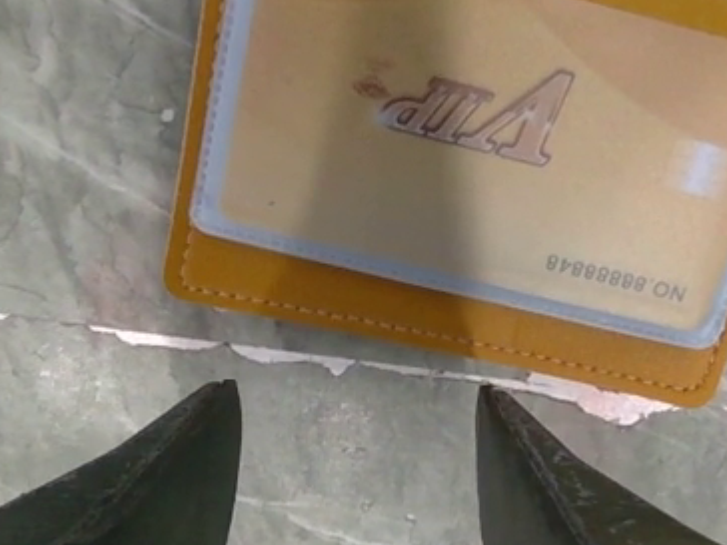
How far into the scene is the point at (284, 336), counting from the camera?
16.6 cm
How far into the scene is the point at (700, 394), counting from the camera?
15.8 cm
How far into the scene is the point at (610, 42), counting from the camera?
13.3 cm
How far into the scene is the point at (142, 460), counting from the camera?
10.4 cm
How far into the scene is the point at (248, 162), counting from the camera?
14.3 cm
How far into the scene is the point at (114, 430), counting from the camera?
17.5 cm
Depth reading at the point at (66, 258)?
16.4 cm
